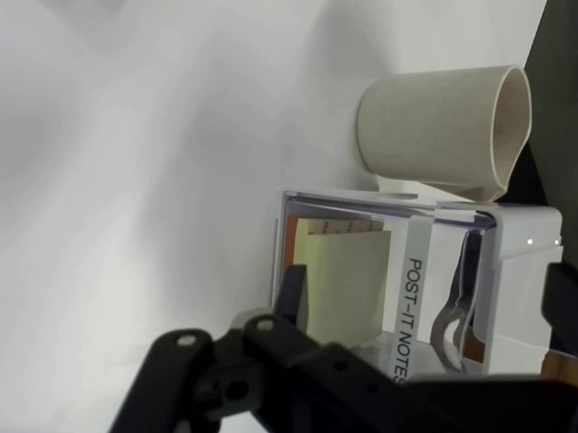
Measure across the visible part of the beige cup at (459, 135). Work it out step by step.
Physical size ~ 12.3 cm
Edge pixels: (358, 143), (529, 131)
Apparent size = sqrt((529 - 358)**2 + (143 - 131)**2) = 171 px
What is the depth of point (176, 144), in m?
0.212
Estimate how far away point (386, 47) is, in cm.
34.0
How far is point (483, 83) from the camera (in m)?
0.267
